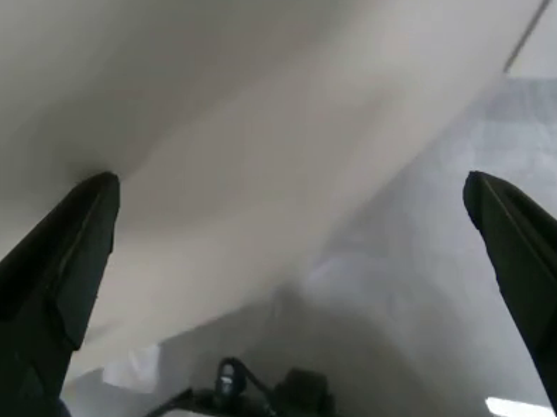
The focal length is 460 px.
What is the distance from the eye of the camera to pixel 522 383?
62.8 centimetres

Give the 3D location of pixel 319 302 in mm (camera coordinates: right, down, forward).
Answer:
(63, 146, 723)

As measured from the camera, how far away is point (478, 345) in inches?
25.51

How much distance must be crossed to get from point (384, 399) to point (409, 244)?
0.759ft

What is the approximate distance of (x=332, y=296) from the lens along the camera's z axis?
71.6 centimetres

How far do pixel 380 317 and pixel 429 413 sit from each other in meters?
0.147

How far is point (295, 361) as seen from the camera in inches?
28.49

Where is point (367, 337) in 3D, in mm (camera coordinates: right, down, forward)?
(132, 193, 699)

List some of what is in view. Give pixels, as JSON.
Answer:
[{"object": "pale door panel", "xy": [164, 57]}]

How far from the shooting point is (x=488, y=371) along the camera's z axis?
2.105 ft

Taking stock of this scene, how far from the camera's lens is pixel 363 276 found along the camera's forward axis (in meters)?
0.703

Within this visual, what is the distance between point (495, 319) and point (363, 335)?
184 millimetres

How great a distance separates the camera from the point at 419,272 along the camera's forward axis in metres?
0.679

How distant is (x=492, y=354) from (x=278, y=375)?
1.025 feet

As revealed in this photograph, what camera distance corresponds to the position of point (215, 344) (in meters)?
0.772
